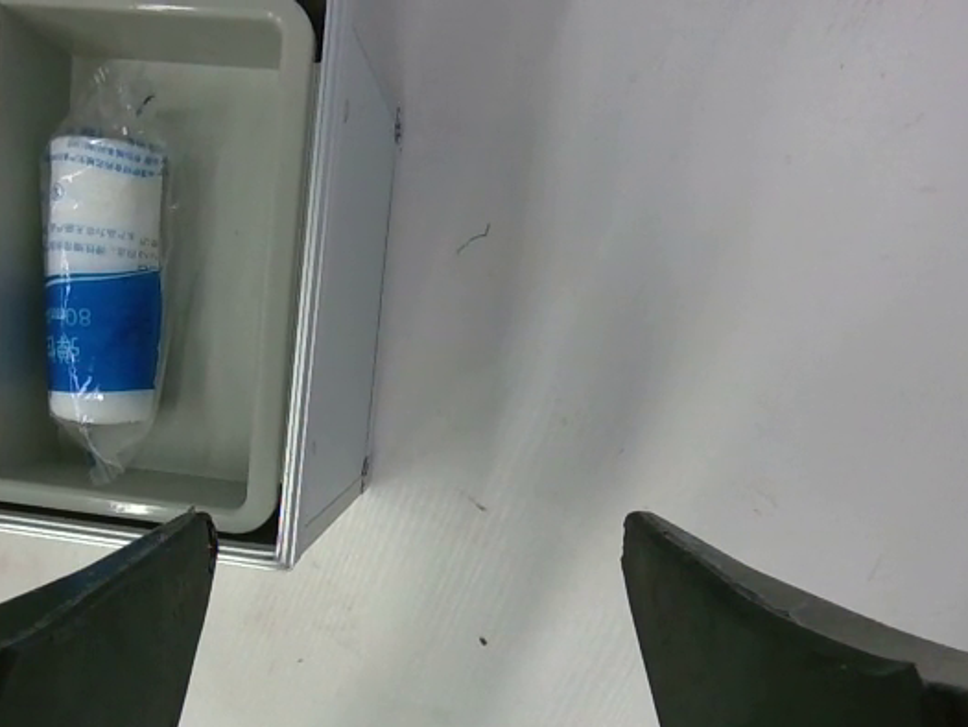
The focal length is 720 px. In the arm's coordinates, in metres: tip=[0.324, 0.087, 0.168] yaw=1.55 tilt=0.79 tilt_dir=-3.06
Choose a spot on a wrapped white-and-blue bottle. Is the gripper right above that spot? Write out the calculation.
Wrapped white-and-blue bottle: pixel (102, 279)
Going straight down, the gripper lands at: (458, 446)
Gap right in the image ≈ -0.097 m
Gap up in the image ≈ 0.059 m
Image right, in the arm's axes = (cos(yaw), sin(yaw)) = (cos(1.55), sin(1.55)) = (0.021, 1.000)
Image up, in the arm's axes = (-sin(yaw), cos(yaw)) = (-1.000, 0.021)
Move = gap right × image right + gap up × image up = -0.097 × (0.021, 1.000) + 0.059 × (-1.000, 0.021) = (-0.061, -0.096) m
Target = tip + move = (0.324, 0.087) + (-0.061, -0.096) = (0.263, -0.009) m
Distance to move = √((-0.061)² + (-0.096)²) = 0.114 m
Lined up (within 0.02 m)? 0.114 ≥ 0.02, so no
